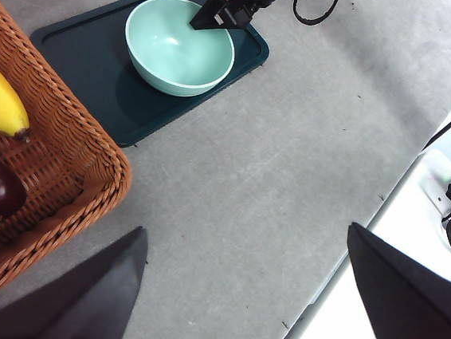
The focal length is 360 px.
1. How far off is the plum near <0, 191> from the hand's fingertips? Answer in millimeters.
253 millimeters
